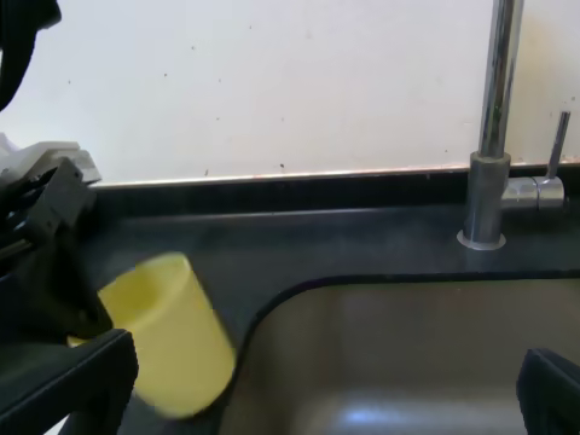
The camera is separated from the faucet by 36.3 centimeters.
The lateral move that lines the hand up with the faucet is 15.1 centimeters to the right.
